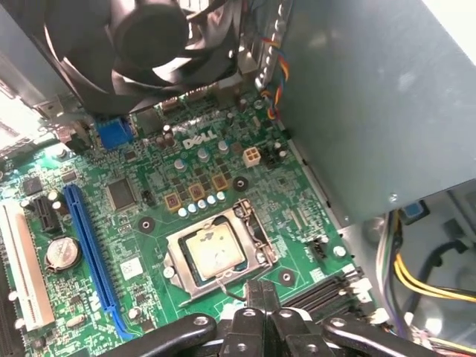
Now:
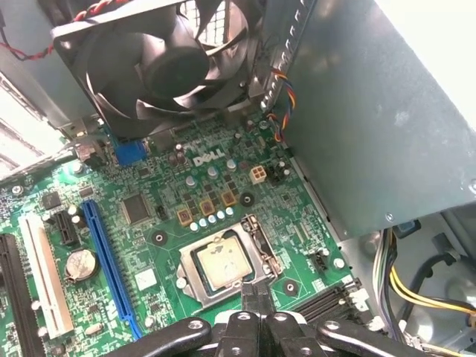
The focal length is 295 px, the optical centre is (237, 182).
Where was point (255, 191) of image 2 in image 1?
[249, 175]
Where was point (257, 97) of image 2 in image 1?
[251, 73]
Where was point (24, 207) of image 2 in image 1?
[3, 193]
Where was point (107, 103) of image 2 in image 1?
[77, 72]
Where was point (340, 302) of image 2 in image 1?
[340, 293]
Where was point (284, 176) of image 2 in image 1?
[280, 158]
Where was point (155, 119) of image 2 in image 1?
[136, 95]
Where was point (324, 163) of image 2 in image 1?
[323, 142]
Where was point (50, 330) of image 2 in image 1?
[28, 322]
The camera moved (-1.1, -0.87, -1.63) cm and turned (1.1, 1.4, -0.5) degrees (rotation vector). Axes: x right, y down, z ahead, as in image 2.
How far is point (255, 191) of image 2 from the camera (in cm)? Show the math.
Match in image 1: (249, 175)
Lens distortion: small
With the camera's turn undone = (249, 175) rotated by (-1.1, -1.4, 0.5) degrees = (242, 181)
Disparity in x = 242 - 255 = -13 px
Pixels from centre = 242 - 237 = 5 px
Depth = (focal length * move right - pixels from centre * move ahead) / disparity = (295 * (-1.1) - 5 * (-1.63)) / (-13) = (-324.5 - (-8.15)) / (-13) = -316.35 / (-13) = 24.3 cm
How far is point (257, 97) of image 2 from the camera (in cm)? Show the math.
Match in image 1: (251, 73)
Lens distortion: small
With the camera's turn undone = (251, 73) rotated by (-1.1, -1.4, 0.5) degrees = (245, 80)
Disparity in y = 80 - 97 = -17 px
Pixels from centre = 80 - 182 = -102 px
Depth = (focal length * move down - pixels from centre * move ahead) / disparity = (295 * (-0.87) - (-102) * (-1.63)) / (-17) = (-256.65 - 166.26) / (-17) = -422.91 / (-17) = 24.9 cm
